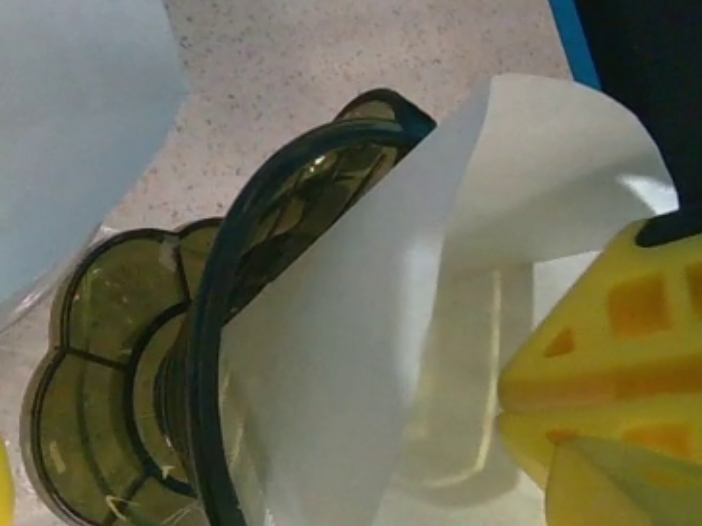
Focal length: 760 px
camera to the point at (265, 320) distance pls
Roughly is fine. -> 13 centimetres.
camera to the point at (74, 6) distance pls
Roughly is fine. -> 12 centimetres.
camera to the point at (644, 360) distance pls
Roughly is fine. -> 13 centimetres.
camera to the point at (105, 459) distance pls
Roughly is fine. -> 17 centimetres.
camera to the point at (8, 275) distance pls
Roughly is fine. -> 10 centimetres.
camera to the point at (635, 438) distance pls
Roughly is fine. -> 12 centimetres.
